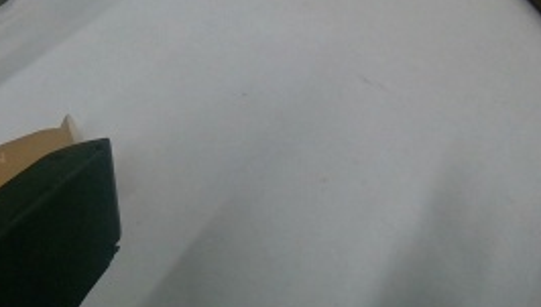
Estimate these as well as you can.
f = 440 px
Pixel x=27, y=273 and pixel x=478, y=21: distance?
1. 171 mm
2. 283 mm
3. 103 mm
1. 171 mm
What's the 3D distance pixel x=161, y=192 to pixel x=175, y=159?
11 mm
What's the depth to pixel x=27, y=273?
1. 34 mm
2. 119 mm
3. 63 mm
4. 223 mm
3. 63 mm
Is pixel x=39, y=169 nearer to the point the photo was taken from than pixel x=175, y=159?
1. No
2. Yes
2. Yes
